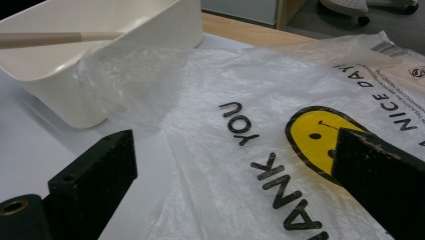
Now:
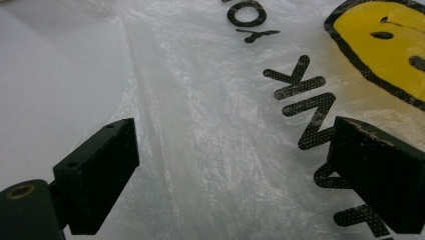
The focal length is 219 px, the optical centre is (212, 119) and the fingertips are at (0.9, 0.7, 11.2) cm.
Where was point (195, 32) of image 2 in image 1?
[210, 139]
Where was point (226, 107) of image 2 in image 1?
[231, 186]
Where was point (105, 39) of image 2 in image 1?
[157, 147]
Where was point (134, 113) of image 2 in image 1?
[179, 193]
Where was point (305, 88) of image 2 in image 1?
[274, 173]
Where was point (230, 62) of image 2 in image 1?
[231, 158]
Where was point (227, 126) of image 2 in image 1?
[233, 197]
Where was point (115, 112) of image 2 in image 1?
[167, 193]
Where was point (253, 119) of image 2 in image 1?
[247, 192]
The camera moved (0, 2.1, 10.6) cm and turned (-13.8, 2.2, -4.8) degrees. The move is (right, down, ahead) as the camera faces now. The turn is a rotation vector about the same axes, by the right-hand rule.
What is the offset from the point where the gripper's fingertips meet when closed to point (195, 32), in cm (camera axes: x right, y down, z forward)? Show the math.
Same point in image 1: (210, 139)
Lens distortion: small
Corrected for the turn = (210, 139) rotated by (13.8, -2.2, 4.8) degrees = (202, 85)
Disparity in y = 85 - 32 = 53 px
Pixels from centre = 85 - 119 = -34 px
Depth = (focal length · move down - pixels from centre · move ahead) / disparity = (219 · 2.1 - (-34) · 10.6) / 53 = (459.9 - (-360.4)) / 53 = 820.3 / 53 = 15.5 cm
Right of the camera = (x - centre x) · depth / focal length = (195 - 212) · 15.5 / 219 = -1.2 cm
Down from the camera = (y - centre y) · depth / focal length = (32 - 119) · 15.5 / 219 = -6.2 cm
From the fingertips = (right, down, depth) - fingertips = (-1.2, -6.2, 15.5) - (0.9, 0.7, 11.2) = (-2.1, -6.9, 4.3) cm
Would closing now pinch that exact spot? no
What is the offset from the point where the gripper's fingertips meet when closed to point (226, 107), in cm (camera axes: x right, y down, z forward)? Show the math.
Same point in image 1: (231, 186)
Lens distortion: small
Corrected for the turn = (231, 186) rotated by (13.8, -2.2, 4.8) degrees = (219, 132)
Disparity in y = 132 - 107 = 25 px
Pixels from centre = 132 - 119 = 13 px
Depth = (focal length · move down - pixels from centre · move ahead) / disparity = (219 · 2.1 - 13 · 10.6) / 25 = (459.9 - 137.8) / 25 = 322.1 / 25 = 12.9 cm
Right of the camera = (x - centre x) · depth / focal length = (226 - 212) · 12.9 / 219 = 0.8 cm
Down from the camera = (y - centre y) · depth / focal length = (107 - 119) · 12.9 / 219 = -0.7 cm
From the fingertips = (right, down, depth) - fingertips = (0.8, -0.7, 12.9) - (0.9, 0.7, 11.2) = (-0.1, -1.4, 1.7) cm
Would closing now pinch that exact spot? no
